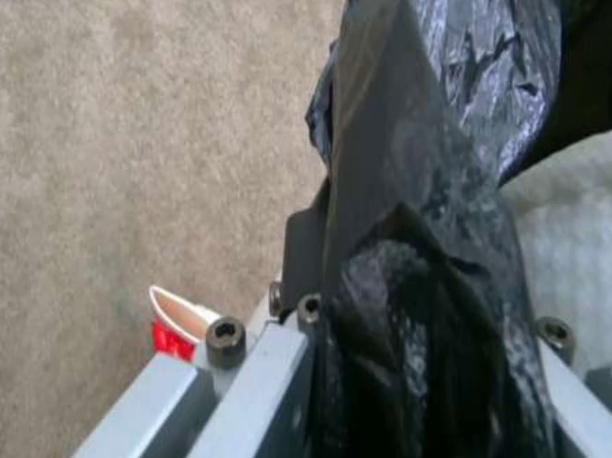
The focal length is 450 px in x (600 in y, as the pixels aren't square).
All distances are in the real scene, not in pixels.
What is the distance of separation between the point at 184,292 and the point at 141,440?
407 millimetres

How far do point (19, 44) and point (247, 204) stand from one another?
0.27 m

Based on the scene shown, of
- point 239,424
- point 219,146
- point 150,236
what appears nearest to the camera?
point 239,424

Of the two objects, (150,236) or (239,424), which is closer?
(239,424)

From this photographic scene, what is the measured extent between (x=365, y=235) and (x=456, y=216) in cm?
1.8

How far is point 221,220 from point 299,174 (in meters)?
0.13

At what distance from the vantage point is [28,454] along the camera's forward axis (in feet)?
1.19

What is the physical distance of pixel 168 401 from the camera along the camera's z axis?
0.278 feet

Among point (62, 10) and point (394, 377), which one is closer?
point (394, 377)

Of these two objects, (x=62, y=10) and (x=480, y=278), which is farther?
(x=62, y=10)

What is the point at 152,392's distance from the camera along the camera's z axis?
0.09 m

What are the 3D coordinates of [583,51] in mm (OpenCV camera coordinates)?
(106, -51, 165)

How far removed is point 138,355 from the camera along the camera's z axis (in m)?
0.43

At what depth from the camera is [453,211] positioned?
3.43 inches

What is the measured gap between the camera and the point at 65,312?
0.41 meters

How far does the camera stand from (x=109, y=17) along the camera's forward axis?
535mm

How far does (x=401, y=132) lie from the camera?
0.10m

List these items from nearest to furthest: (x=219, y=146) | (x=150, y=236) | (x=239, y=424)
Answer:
1. (x=239, y=424)
2. (x=150, y=236)
3. (x=219, y=146)

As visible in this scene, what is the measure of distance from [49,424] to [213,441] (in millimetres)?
370

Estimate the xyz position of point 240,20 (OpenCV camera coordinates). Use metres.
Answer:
(-0.095, -0.229, 0.648)

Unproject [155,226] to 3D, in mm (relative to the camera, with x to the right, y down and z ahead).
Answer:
(-159, -3, 479)

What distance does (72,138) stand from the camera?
463 millimetres

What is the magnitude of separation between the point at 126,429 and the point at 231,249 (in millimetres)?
441
